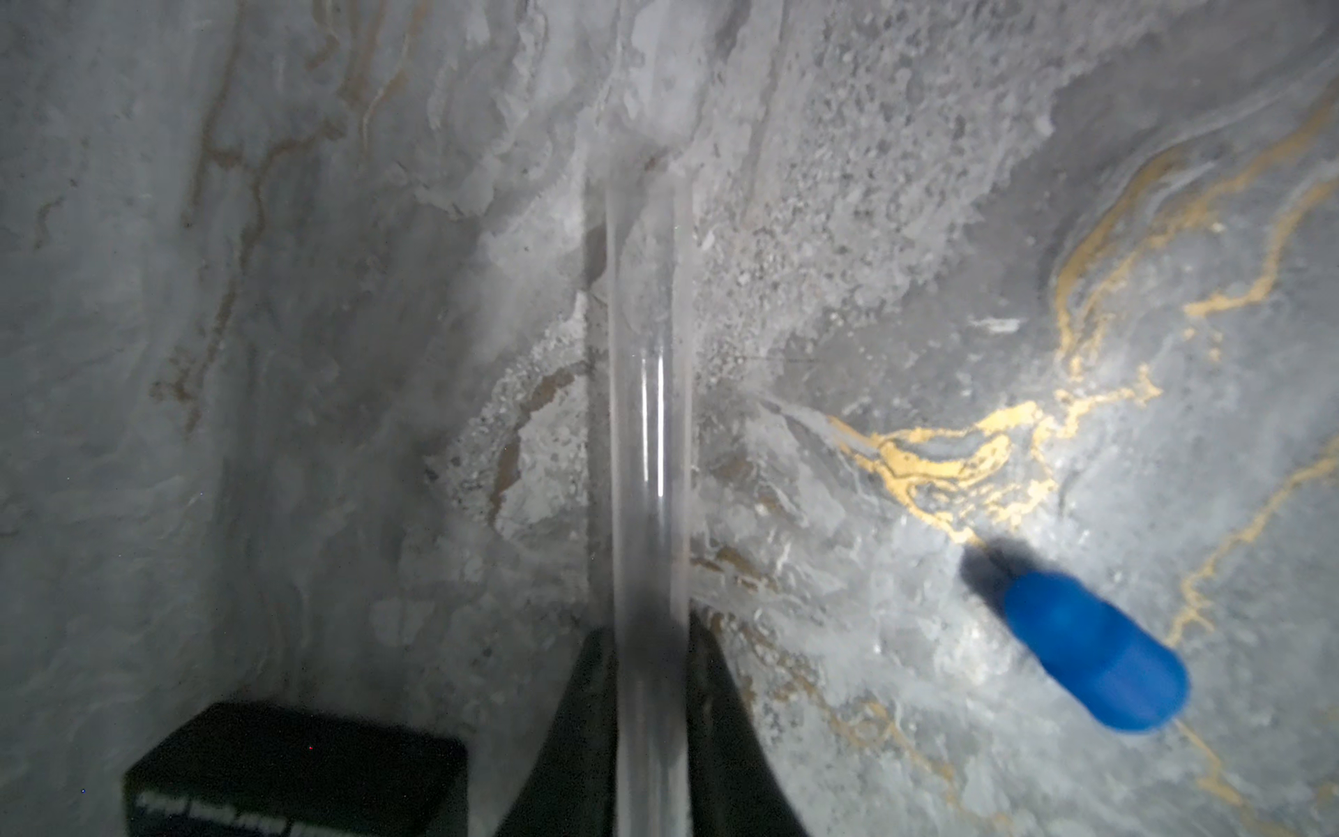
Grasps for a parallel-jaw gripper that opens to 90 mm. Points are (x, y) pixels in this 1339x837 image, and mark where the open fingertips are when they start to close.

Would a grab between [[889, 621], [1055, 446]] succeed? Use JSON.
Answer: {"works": false, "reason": "misses"}

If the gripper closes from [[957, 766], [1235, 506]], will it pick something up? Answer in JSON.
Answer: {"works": true}

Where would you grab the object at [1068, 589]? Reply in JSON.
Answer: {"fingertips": [[988, 711], [1171, 549]]}

